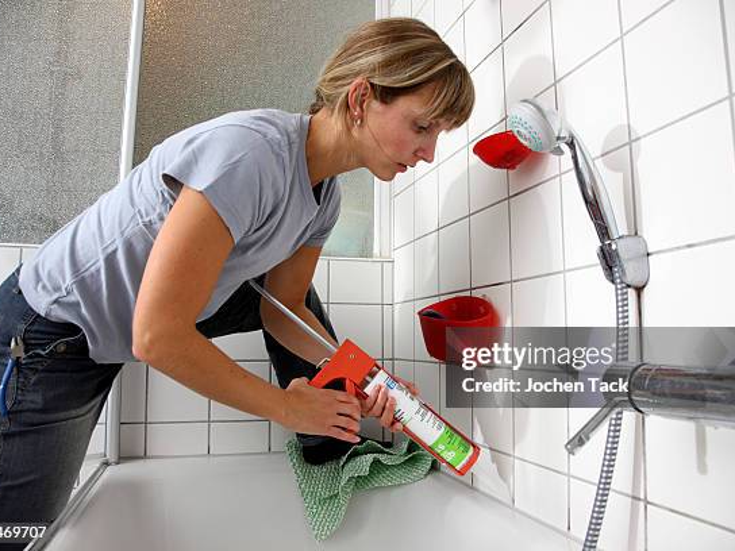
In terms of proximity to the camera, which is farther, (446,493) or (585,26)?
(446,493)

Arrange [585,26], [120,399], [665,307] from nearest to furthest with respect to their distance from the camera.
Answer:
[665,307] < [585,26] < [120,399]

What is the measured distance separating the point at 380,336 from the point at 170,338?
90cm

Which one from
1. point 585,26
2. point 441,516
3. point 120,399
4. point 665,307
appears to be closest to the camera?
point 665,307

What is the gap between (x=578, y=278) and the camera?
0.76 meters

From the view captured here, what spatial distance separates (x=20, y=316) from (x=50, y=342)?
0.06m

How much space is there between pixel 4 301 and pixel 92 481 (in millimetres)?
457

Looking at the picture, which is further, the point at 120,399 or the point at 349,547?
the point at 120,399

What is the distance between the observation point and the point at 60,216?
1.38 m

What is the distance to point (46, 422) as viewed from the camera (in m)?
0.88

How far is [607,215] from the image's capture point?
64 centimetres

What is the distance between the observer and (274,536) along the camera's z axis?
1.09 meters

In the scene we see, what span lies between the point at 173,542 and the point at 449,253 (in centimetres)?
78

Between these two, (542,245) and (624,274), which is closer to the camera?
(624,274)

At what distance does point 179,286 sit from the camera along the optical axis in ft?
2.10

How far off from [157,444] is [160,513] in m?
0.27

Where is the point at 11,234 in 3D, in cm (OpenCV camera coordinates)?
(-85, -10, 135)

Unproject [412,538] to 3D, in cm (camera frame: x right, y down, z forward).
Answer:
(8, 48, 102)

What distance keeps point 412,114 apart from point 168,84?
93 cm

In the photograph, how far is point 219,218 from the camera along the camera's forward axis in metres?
0.67

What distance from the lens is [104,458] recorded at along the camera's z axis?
129 centimetres

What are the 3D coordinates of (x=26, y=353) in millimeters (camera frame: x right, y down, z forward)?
(-518, 118, 854)

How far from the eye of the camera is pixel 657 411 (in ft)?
1.69
